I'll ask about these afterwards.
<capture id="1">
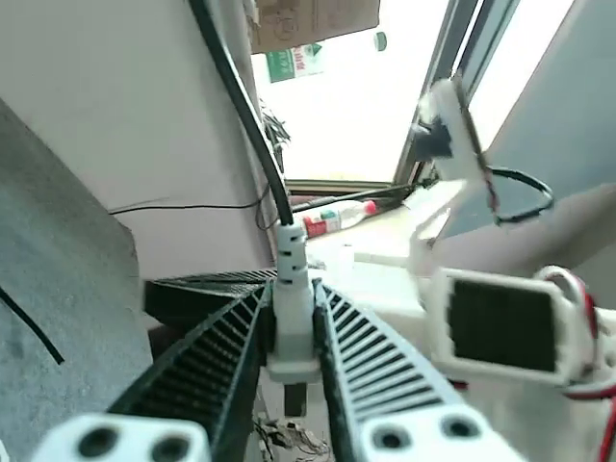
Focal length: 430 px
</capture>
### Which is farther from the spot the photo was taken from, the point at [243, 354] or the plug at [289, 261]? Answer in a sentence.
Given the point at [243, 354] and the plug at [289, 261], the farther one from the lens is the plug at [289, 261].

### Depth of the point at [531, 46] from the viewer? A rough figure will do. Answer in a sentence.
The point at [531, 46] is at a depth of 879 millimetres.

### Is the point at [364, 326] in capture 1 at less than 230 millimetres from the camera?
yes

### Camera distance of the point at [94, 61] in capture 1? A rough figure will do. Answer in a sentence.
The camera is separated from the point at [94, 61] in capture 1 by 472 millimetres.

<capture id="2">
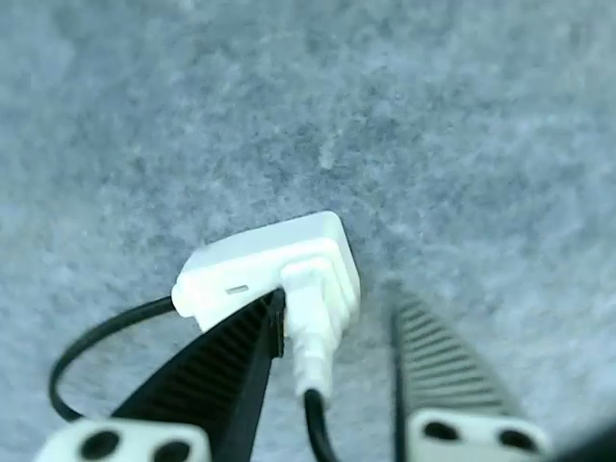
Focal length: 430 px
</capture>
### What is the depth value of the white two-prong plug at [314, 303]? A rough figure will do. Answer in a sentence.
The white two-prong plug at [314, 303] sits 109 millimetres from the camera.

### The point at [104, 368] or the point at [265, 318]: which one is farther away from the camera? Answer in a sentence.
As for the point at [104, 368] and the point at [265, 318], the farther away is the point at [104, 368].

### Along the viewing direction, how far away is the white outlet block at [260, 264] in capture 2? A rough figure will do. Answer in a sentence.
The distance between the camera and the white outlet block at [260, 264] in capture 2 comes out to 118 millimetres.

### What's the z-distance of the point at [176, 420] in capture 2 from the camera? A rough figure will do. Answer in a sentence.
Looking through the camera, the point at [176, 420] in capture 2 is about 80 millimetres away.

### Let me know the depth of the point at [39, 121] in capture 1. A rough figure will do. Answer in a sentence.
From where the picture was taken, the point at [39, 121] in capture 1 is about 512 millimetres away.

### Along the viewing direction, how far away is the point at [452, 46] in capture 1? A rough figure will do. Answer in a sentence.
The distance between the lens and the point at [452, 46] in capture 1 is 989 millimetres.

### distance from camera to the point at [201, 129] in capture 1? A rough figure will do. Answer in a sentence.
The camera sees the point at [201, 129] in capture 1 at a depth of 618 millimetres.

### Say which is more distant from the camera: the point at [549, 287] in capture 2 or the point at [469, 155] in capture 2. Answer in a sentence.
Comparing the point at [469, 155] in capture 2 and the point at [549, 287] in capture 2, the more distant object is the point at [549, 287] in capture 2.

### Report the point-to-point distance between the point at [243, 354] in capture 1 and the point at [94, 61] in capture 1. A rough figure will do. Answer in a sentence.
The vector from the point at [243, 354] in capture 1 to the point at [94, 61] in capture 1 has a length of 480 millimetres.

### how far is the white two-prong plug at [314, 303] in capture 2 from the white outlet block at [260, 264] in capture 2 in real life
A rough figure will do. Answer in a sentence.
The vector from the white outlet block at [260, 264] in capture 2 to the white two-prong plug at [314, 303] in capture 2 has a length of 19 millimetres.

